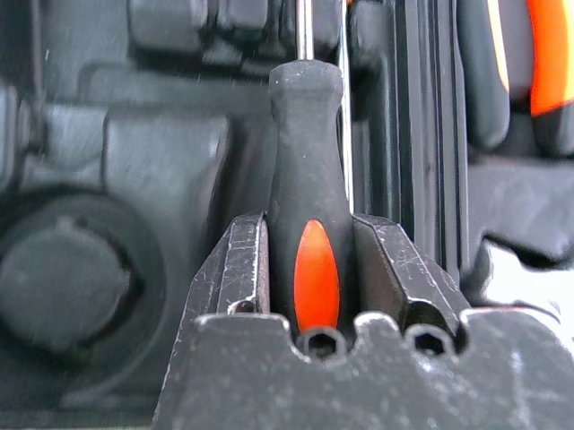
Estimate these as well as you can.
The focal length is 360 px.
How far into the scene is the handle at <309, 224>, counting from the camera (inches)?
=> 3.2 inches
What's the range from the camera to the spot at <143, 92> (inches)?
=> 4.3 inches
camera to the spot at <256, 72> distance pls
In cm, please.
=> 11.9 centimeters
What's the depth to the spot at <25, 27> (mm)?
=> 103 millimeters
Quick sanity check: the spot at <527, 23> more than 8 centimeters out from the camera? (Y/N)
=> Y
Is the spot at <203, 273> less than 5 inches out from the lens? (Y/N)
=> Y
